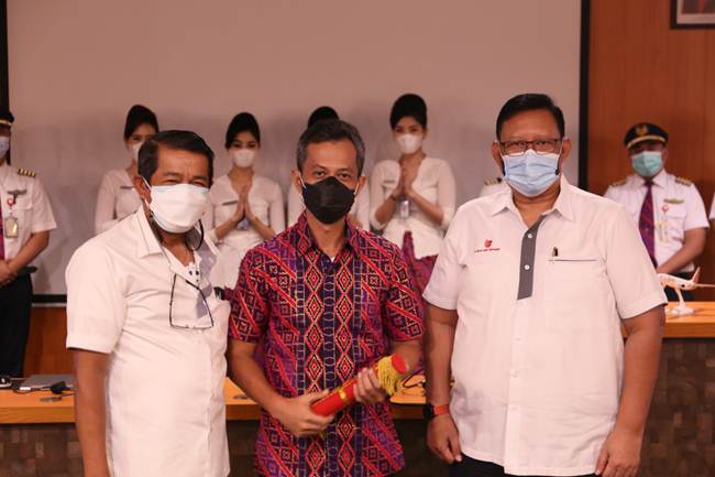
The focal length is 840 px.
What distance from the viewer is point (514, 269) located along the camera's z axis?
1914 mm

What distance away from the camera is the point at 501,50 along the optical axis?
5.27m

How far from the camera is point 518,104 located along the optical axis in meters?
1.96

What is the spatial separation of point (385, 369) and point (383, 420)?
245 mm

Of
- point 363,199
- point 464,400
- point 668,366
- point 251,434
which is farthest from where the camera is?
point 363,199

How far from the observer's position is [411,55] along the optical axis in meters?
5.26

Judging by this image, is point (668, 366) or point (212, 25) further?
point (212, 25)

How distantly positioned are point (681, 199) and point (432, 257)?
153cm

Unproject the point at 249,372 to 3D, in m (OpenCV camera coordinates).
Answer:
(-0.24, 0.30, 1.84)

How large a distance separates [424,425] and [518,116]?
95 cm

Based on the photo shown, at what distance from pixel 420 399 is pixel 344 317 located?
665 millimetres

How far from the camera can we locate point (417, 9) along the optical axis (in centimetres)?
525

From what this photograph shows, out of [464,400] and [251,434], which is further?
[251,434]

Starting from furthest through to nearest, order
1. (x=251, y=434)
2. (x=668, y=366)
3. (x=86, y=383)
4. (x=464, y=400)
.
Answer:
(x=668, y=366)
(x=251, y=434)
(x=464, y=400)
(x=86, y=383)

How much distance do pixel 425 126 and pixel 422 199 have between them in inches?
17.4

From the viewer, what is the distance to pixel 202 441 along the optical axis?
1791 millimetres

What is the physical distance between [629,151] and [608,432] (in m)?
3.44

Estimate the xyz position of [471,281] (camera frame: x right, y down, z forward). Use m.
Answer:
(0.27, 0.10, 1.96)

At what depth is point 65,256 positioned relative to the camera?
532 centimetres

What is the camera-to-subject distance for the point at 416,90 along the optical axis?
5.27 metres

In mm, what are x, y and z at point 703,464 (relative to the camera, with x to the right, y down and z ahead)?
(1159, 756, 2805)

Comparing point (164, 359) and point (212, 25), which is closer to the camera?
point (164, 359)

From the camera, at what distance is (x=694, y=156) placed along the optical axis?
17.3ft
